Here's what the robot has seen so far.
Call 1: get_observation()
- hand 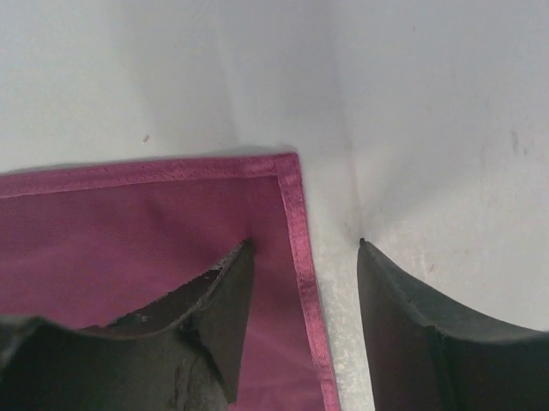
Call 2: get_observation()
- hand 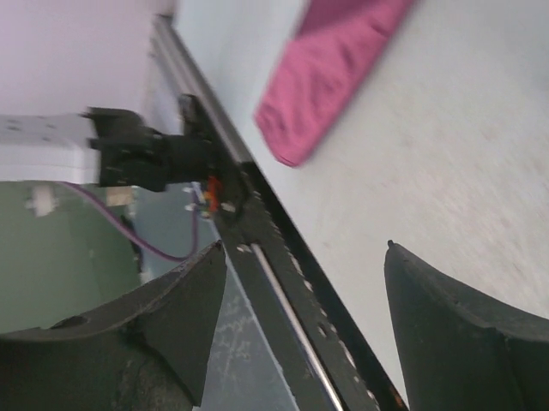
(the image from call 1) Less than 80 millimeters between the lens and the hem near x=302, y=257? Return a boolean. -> False
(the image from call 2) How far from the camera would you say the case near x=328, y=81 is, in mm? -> 278 millimeters
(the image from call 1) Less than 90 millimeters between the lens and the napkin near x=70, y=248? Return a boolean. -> False
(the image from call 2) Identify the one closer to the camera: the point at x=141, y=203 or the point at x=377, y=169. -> The point at x=377, y=169
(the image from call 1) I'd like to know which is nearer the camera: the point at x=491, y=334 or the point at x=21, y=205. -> The point at x=491, y=334
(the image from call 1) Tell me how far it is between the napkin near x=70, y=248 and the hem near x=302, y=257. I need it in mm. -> 94 millimeters
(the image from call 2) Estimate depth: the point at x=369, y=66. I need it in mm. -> 262 millimeters
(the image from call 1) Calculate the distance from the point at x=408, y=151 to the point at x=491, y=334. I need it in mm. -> 83 millimeters
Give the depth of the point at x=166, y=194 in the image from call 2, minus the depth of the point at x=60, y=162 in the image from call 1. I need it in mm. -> 563 millimeters
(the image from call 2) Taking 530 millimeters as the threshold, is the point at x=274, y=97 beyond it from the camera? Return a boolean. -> False
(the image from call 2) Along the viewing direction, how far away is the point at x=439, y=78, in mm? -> 225 millimeters
